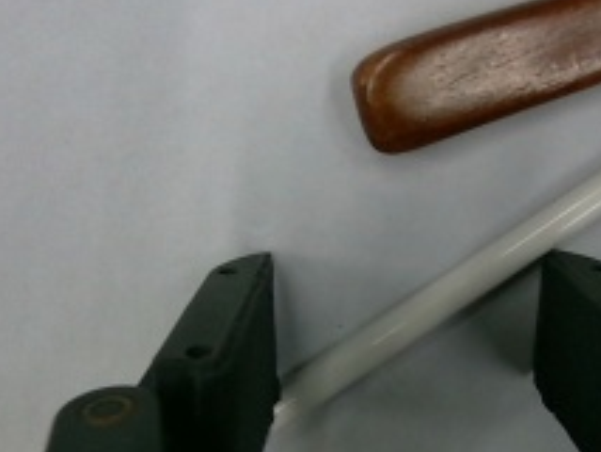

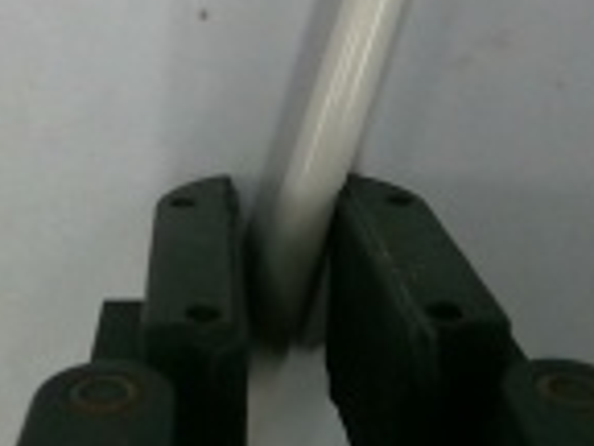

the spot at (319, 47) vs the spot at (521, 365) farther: spot at (319, 47)
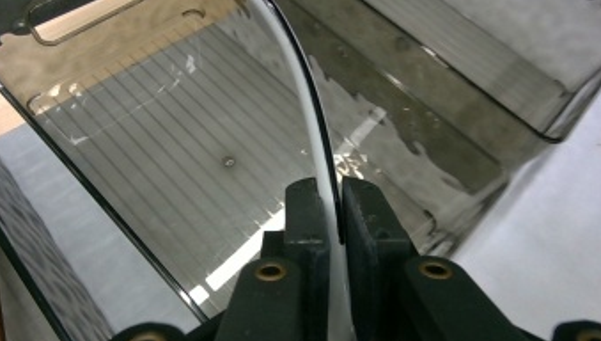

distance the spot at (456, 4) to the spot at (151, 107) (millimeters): 281
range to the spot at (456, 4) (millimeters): 354
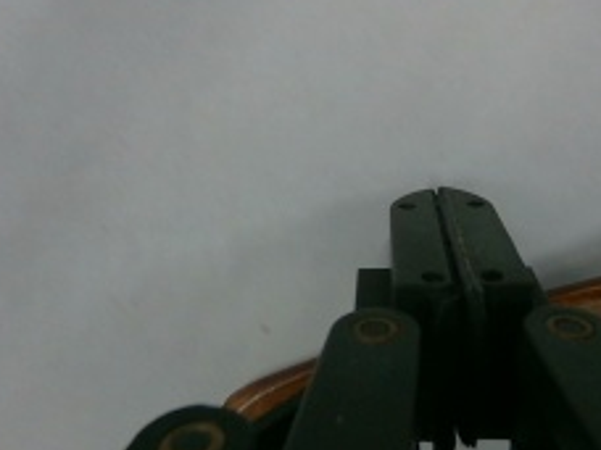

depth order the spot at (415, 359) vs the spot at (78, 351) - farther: spot at (78, 351)
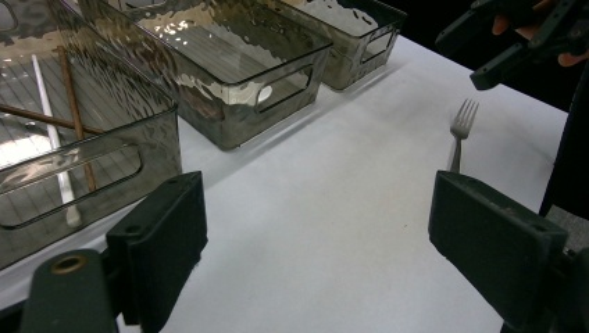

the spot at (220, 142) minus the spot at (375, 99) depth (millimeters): -121
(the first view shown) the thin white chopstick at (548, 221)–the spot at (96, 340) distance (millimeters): 80
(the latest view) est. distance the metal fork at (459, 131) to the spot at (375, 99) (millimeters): 114
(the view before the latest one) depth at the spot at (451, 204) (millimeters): 97
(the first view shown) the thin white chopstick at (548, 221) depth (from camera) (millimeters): 99
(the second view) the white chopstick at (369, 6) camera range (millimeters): 99
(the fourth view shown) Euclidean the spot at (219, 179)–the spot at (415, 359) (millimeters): 61
